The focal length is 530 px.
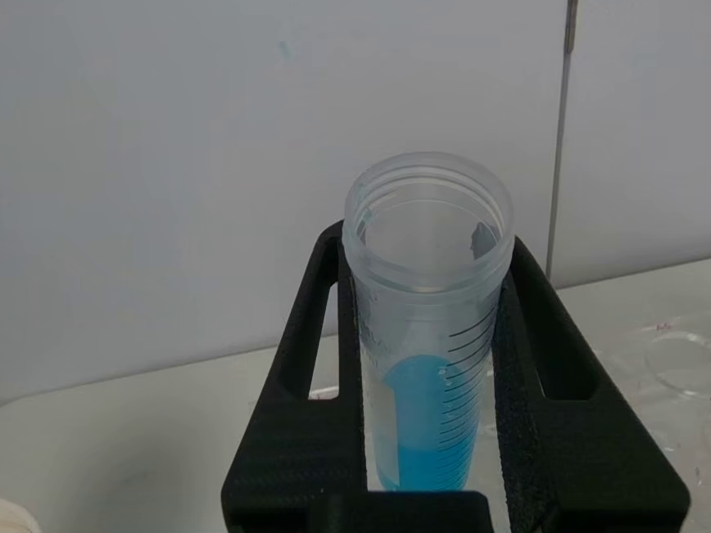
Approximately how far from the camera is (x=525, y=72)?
10.08 inches

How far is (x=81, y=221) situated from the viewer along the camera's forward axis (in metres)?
0.282

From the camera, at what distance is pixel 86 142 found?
25.5 cm

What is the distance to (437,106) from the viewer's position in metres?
0.263

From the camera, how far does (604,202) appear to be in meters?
0.317

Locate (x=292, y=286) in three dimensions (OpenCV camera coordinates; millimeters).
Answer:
(-38, 12, 327)

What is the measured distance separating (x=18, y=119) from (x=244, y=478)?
0.245 metres

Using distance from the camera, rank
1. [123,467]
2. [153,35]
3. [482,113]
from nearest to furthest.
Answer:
[153,35] < [482,113] < [123,467]

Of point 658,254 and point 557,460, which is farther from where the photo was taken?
point 658,254

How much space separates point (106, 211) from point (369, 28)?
164mm

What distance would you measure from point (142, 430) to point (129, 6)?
235mm

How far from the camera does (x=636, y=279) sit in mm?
343

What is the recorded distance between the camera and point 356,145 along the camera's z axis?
272 mm

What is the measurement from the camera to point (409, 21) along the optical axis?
9.26 inches

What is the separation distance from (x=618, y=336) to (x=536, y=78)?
159 mm

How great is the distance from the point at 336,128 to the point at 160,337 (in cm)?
17.9

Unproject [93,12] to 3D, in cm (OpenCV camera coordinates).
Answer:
(-10.9, -10.6, 22.0)

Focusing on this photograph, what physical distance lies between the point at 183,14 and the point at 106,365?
9.12 inches

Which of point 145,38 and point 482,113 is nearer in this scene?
point 145,38

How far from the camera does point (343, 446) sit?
72 millimetres

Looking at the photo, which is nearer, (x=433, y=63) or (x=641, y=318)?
(x=433, y=63)

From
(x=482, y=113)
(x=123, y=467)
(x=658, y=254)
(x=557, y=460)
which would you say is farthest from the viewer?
(x=658, y=254)

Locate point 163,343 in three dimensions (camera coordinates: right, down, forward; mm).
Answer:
(-123, 49, 345)
